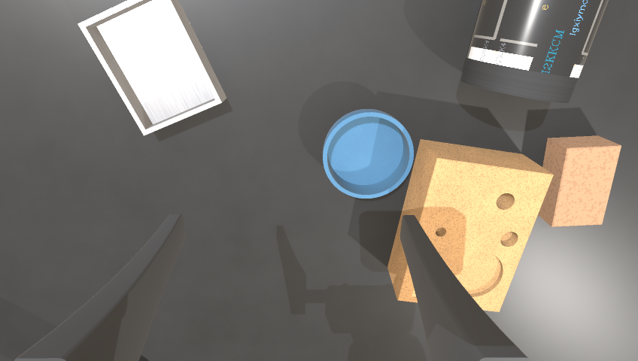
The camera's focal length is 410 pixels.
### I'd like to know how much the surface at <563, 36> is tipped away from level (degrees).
1

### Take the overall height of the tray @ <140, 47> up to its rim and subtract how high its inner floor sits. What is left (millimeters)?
15

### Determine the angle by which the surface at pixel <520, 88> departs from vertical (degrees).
70

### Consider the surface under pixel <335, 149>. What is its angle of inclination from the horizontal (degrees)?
0

